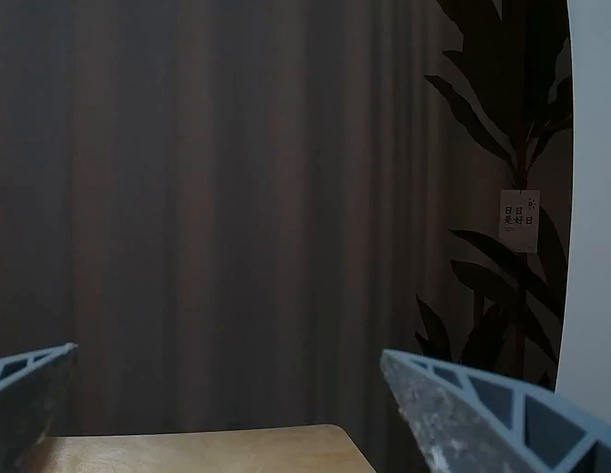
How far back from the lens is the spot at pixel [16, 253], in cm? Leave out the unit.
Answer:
90.4
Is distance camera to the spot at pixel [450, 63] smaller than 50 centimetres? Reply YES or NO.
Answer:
NO
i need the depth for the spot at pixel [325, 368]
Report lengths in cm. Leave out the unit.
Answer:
112.9
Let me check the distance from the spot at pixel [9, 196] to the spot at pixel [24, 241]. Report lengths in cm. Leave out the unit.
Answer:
10.6
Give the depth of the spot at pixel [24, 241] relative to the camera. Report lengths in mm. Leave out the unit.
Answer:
908
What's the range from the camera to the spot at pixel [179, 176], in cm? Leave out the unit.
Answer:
99.3
